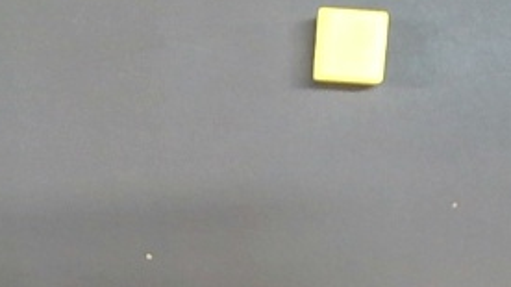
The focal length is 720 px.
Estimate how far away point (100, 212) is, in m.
0.572
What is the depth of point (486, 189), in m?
0.554
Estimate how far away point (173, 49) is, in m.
0.549
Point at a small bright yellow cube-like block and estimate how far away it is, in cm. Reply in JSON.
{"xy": [350, 34], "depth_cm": 49.7}
